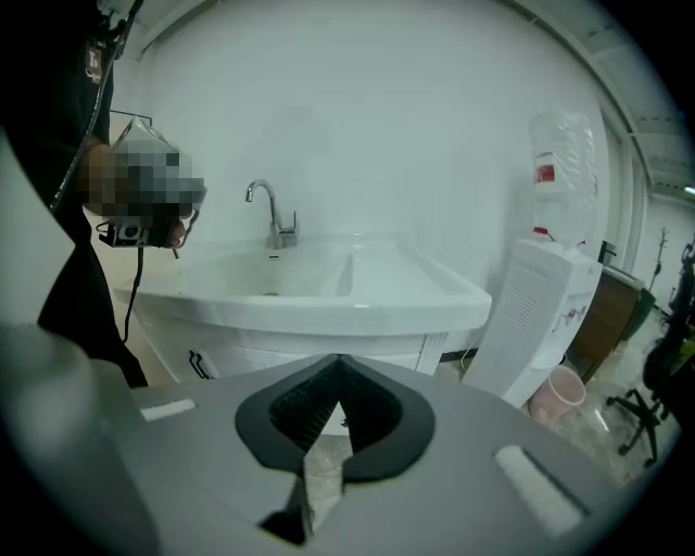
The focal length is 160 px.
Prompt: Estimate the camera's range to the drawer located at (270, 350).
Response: Close to 29.6 cm.

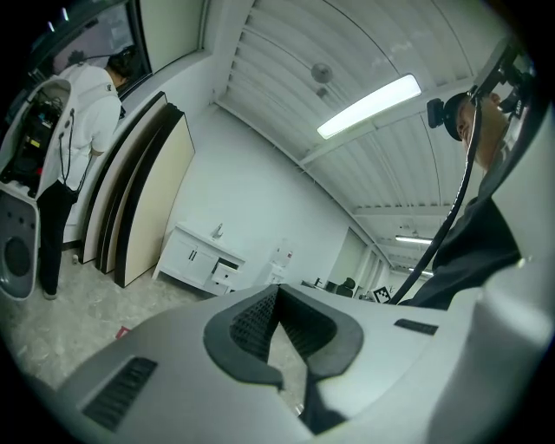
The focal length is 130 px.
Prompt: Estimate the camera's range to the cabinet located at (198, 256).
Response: Close to 145.3 cm.

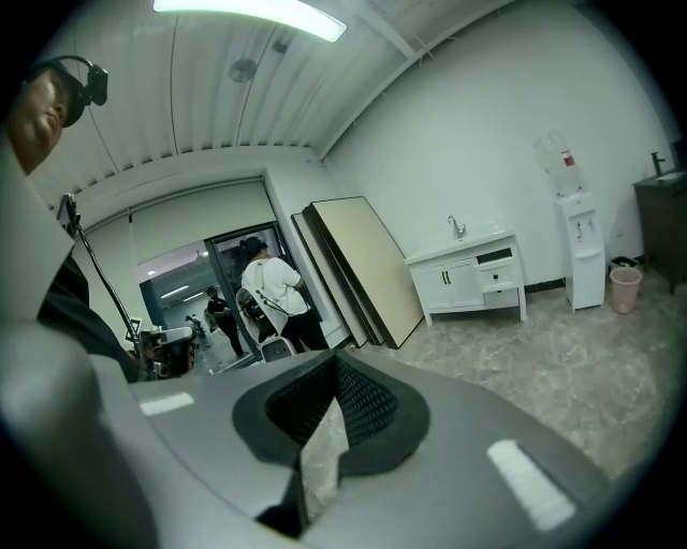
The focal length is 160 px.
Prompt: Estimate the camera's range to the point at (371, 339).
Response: Close to 182.2 cm.

